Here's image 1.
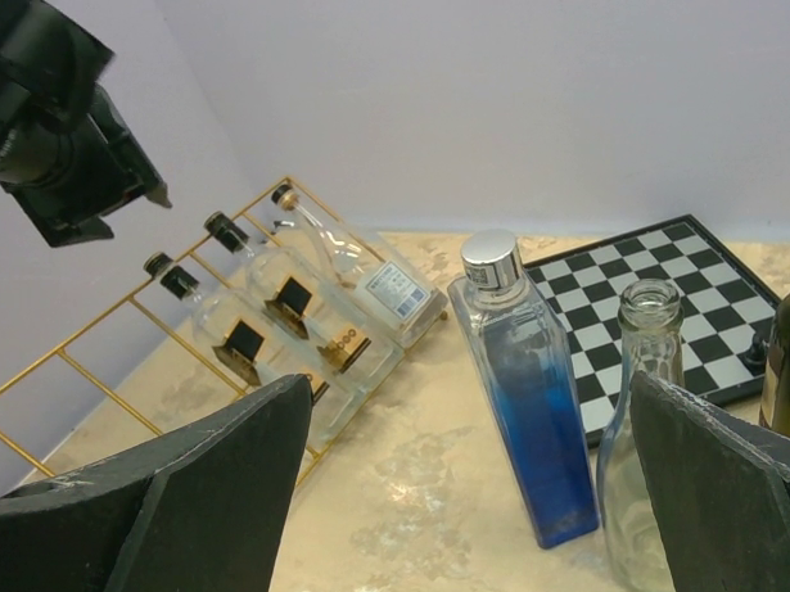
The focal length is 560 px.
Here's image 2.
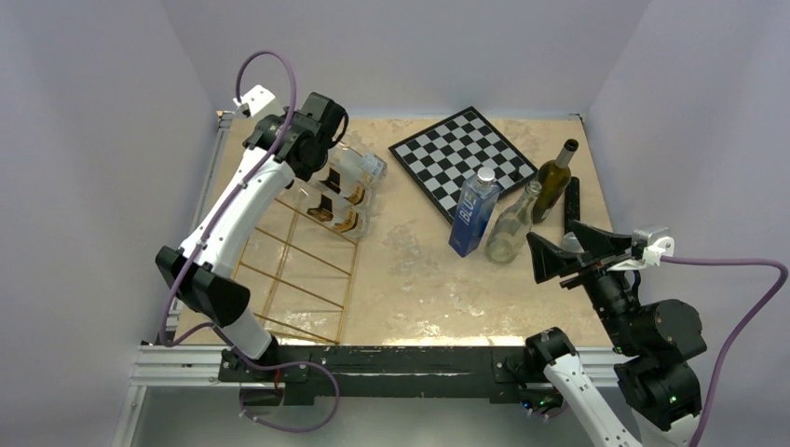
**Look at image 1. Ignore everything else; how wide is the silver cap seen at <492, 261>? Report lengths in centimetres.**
3.2

